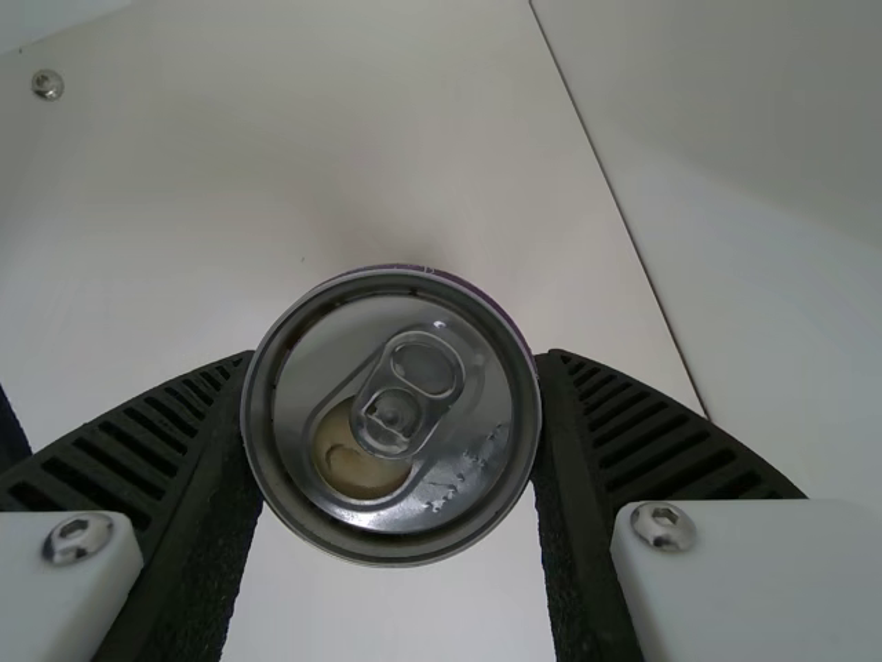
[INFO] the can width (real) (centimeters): 5.2
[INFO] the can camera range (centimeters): 9.4
